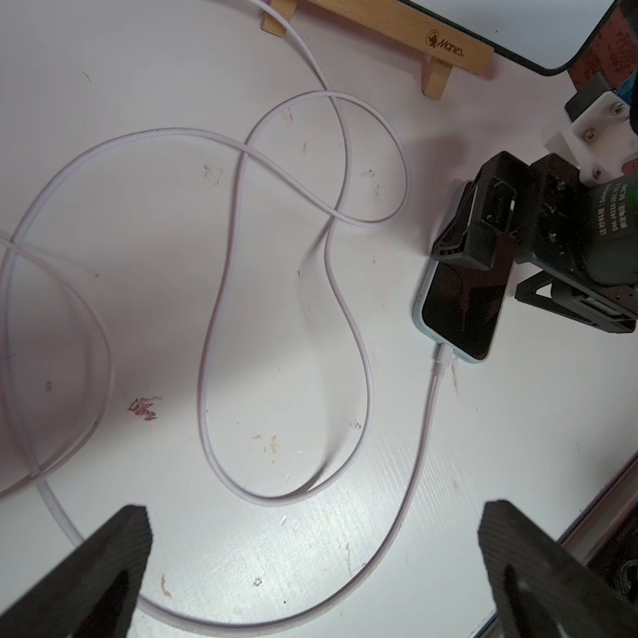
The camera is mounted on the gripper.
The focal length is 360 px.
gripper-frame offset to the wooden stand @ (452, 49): Right: 11.2 cm, up: 13.8 cm, forward: 29.1 cm
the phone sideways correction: Right: 11.5 cm
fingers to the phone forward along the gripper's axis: 20.2 cm
